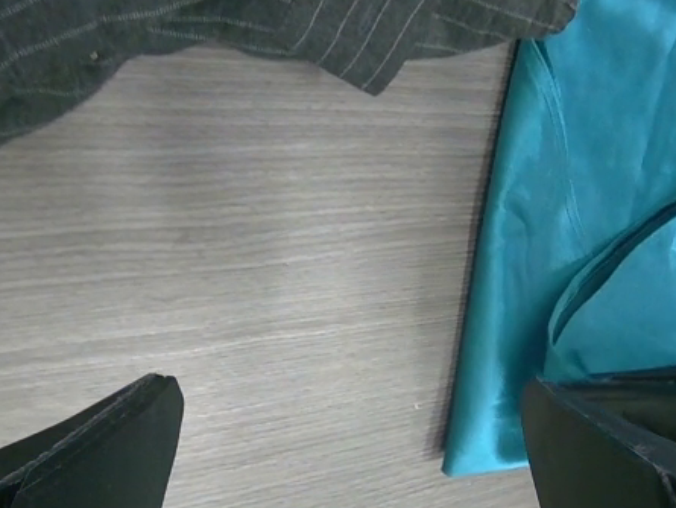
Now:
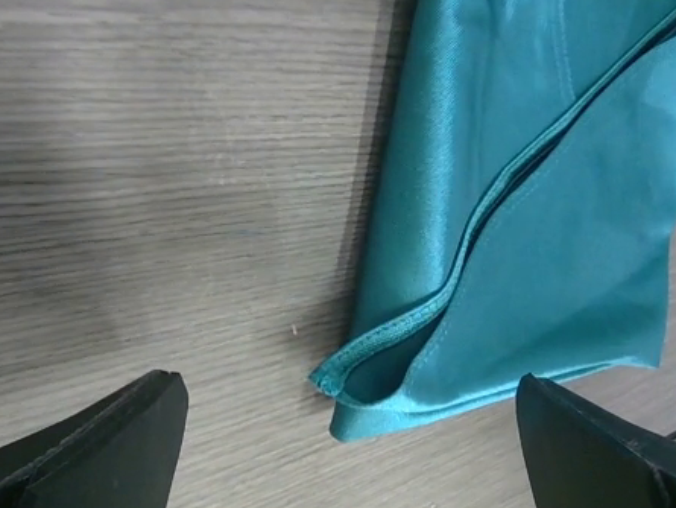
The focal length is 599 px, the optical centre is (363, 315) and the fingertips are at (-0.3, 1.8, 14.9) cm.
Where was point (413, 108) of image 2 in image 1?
[481, 280]
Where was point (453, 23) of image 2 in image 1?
[500, 238]
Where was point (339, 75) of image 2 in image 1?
[439, 265]
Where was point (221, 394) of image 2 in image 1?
[373, 442]
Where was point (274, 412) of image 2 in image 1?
[404, 457]
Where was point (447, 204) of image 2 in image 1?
[504, 330]
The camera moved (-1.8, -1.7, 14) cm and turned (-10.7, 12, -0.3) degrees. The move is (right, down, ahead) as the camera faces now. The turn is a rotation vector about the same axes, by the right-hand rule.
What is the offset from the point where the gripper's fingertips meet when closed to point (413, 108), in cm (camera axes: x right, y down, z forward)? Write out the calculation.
Match in image 1: (481, 280)
Lens distortion: small
Corrected for the turn = (481, 280) rotated by (10.7, -12, 0.3) degrees = (356, 167)
Parallax in y = 167 - 108 = 59 px
Pixels from centre = 167 - 315 = -148 px
Depth = (focal length * move down - pixels from centre * move ahead) / parallax = (599 * (-1.7) - (-148) * 14) / 59 = (-1018.3 - (-2072)) / 59 = 1053.7 / 59 = 17.9 cm
Right of the camera = (x - centre x) * depth / focal length = (413 - 363) * 17.9 / 599 = 1.5 cm
Down from the camera = (y - centre y) * depth / focal length = (108 - 315) * 17.9 / 599 = -6.2 cm
Offset = (right, down, depth) - fingertips = (1.5, -6.2, 17.9) - (-0.3, 1.8, 14.9) = (1.8, -8.0, 3.0) cm
Would closing now pinch that exact spot? no
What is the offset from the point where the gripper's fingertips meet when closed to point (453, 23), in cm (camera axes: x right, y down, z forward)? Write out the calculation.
Match in image 1: (500, 238)
Lens distortion: small
Corrected for the turn = (500, 238) rotated by (10.7, -12, 0.3) degrees = (376, 124)
Parallax in y = 124 - 23 = 101 px
Pixels from centre = 124 - 315 = -191 px
Depth = (focal length * move down - pixels from centre * move ahead) / parallax = (599 * (-1.7) - (-191) * 14) / 101 = (-1018.3 - (-2674)) / 101 = 1655.7 / 101 = 16.4 cm
Right of the camera = (x - centre x) * depth / focal length = (453 - 363) * 16.4 / 599 = 2.5 cm
Down from the camera = (y - centre y) * depth / focal length = (23 - 315) * 16.4 / 599 = -8.0 cm
Offset = (right, down, depth) - fingertips = (2.5, -8.0, 16.4) - (-0.3, 1.8, 14.9) = (2.8, -9.8, 1.5) cm
Would closing now pinch that exact spot? no
